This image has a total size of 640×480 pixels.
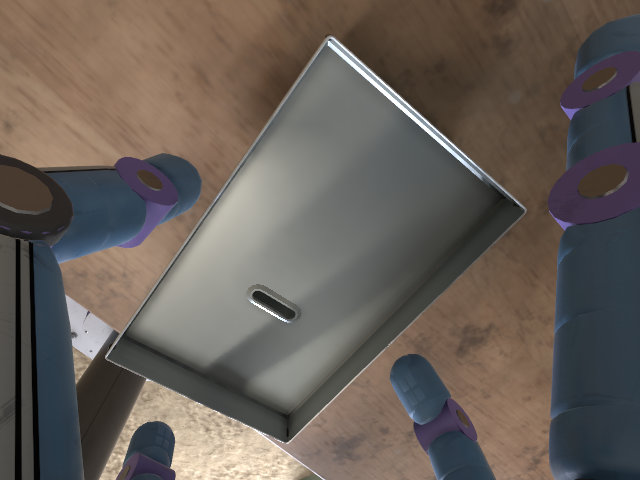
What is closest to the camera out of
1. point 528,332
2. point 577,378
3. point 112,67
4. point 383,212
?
point 577,378

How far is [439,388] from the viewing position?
0.176 m

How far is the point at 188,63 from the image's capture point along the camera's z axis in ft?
0.665

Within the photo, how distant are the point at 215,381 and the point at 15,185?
0.535 ft

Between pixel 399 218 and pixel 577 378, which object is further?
pixel 399 218

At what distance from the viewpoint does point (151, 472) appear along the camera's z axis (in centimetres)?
17.1

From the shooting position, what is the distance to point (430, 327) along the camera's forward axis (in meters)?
0.284

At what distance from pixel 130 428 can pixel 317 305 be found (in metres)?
1.677

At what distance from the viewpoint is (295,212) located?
0.174 metres

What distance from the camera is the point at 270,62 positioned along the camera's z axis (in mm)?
204

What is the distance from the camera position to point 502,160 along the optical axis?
0.234 meters

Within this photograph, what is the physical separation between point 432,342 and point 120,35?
0.902 feet

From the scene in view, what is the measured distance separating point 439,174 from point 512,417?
0.265m

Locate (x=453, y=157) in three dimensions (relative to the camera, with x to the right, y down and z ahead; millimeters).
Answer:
(58, -36, 167)

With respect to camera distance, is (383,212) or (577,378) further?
(383,212)

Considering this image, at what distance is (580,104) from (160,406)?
167.9 centimetres

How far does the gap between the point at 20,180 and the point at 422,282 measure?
16.3 centimetres

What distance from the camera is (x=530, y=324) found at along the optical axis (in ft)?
0.945

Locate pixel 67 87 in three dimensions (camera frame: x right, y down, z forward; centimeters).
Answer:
(-13.3, -8.0, 20.4)

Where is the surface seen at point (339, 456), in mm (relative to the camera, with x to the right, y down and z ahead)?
(17, 189, 339)

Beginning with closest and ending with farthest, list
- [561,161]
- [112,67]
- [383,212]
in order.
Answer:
[383,212] < [112,67] < [561,161]

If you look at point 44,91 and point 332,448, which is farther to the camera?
point 332,448

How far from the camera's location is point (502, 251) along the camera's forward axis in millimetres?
260
